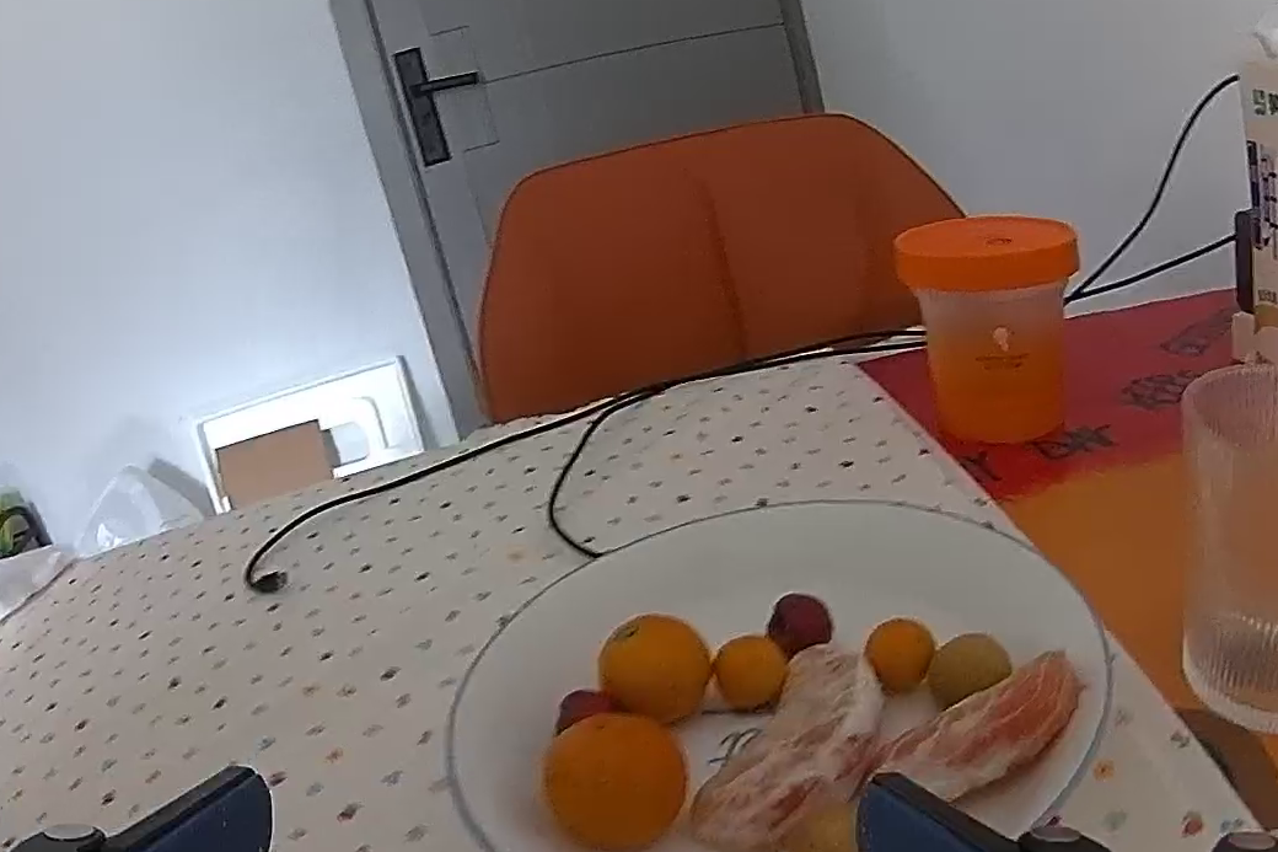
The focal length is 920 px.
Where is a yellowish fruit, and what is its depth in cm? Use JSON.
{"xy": [611, 775], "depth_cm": 25.4}
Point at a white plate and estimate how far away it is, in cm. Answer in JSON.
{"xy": [871, 558], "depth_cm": 33.4}
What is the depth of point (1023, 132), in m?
1.005
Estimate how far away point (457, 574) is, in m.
0.465
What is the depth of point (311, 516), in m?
0.594
